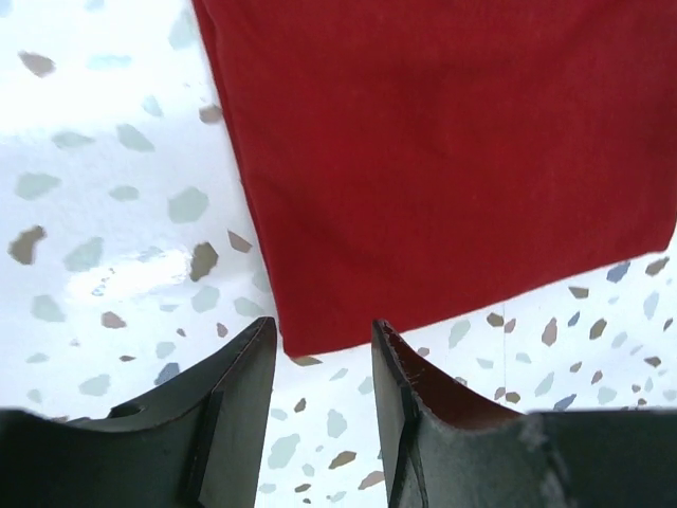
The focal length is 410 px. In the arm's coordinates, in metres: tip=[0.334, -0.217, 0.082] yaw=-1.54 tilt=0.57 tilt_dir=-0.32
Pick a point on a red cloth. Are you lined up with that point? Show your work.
Red cloth: at (447, 158)
Where the gripper would land: (300, 270)
Error right in the image ~ 0.073 m
Error up in the image ~ 0.054 m
Image right, in the arm's axes = (cos(yaw), sin(yaw)) = (cos(-1.54), sin(-1.54)) = (0.031, -1.000)
Image up, in the arm's axes = (-sin(yaw), cos(yaw)) = (1.000, 0.031)
Move = error right * image right + error up * image up = 0.073 * (0.031, -1.000) + 0.054 * (1.000, 0.031) = (0.056, -0.071) m
Target = tip + move = (0.334, -0.217) + (0.056, -0.071) = (0.390, -0.288) m
Length of the move = sqrt(0.056**2 + (-0.071)**2) = 0.090 m
Lined up (within 0.02 m)? 0.090 >= 0.02, so no
